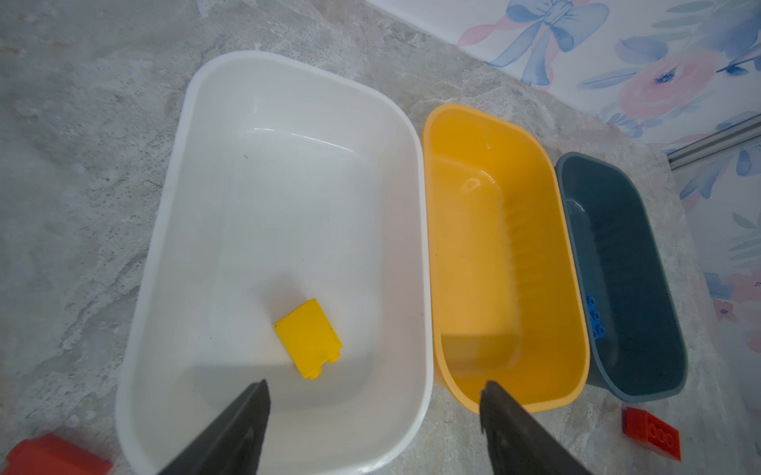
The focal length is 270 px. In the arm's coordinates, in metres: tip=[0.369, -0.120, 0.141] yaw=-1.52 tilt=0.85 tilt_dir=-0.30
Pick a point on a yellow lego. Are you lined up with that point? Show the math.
Yellow lego: at (307, 335)
Going straight down, the gripper lands at: (319, 369)
Gap right in the picture ≈ -0.010 m
Gap up in the picture ≈ 0.021 m
Picture right, in the arm's axes = (cos(yaw), sin(yaw)) = (cos(-1.52), sin(-1.52)) = (0.051, -0.999)
Picture up, in the arm's axes = (-sin(yaw), cos(yaw)) = (0.999, 0.051)
Move = gap right × picture right + gap up × picture up = -0.010 × (0.051, -0.999) + 0.021 × (0.999, 0.051) = (0.020, 0.011) m
Goal = tip + move = (0.369, -0.120) + (0.020, 0.011) = (0.389, -0.109) m
Length of the move = √(0.020² + 0.011²) = 0.023 m
Lined up (within 0.02 m)? 0.023 ≥ 0.02, so no
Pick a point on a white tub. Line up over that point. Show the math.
White tub: at (291, 216)
Going straight down, the gripper lands at: (319, 369)
Gap right in the picture ≈ -0.025 m
Gap up in the picture ≈ 0.111 m
Picture right, in the arm's axes = (cos(yaw), sin(yaw)) = (cos(-1.52), sin(-1.52)) = (0.051, -0.999)
Picture up, in the arm's axes = (-sin(yaw), cos(yaw)) = (0.999, 0.051)
Move = gap right × picture right + gap up × picture up = -0.025 × (0.051, -0.999) + 0.111 × (0.999, 0.051) = (0.110, 0.031) m
Goal = tip + move = (0.369, -0.120) + (0.110, 0.031) = (0.479, -0.089) m
Length of the move = √(0.110² + 0.031²) = 0.114 m
Already lined up (within 0.02 m)? 0.114 ≥ 0.02, so no
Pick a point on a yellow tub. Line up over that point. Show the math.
Yellow tub: at (505, 299)
Going straight down, the gripper lands at: (319, 369)
Gap right in the picture ≈ 0.208 m
Gap up in the picture ≈ 0.056 m
Picture right, in the arm's axes = (cos(yaw), sin(yaw)) = (cos(-1.52), sin(-1.52)) = (0.051, -0.999)
Picture up, in the arm's axes = (-sin(yaw), cos(yaw)) = (0.999, 0.051)
Move = gap right × picture right + gap up × picture up = 0.208 × (0.051, -0.999) + 0.056 × (0.999, 0.051) = (0.067, -0.205) m
Goal = tip + move = (0.369, -0.120) + (0.067, -0.205) = (0.436, -0.325) m
Length of the move = √(0.067² + (-0.205)²) = 0.216 m
Already lined up (within 0.02 m)? 0.216 ≥ 0.02, so no
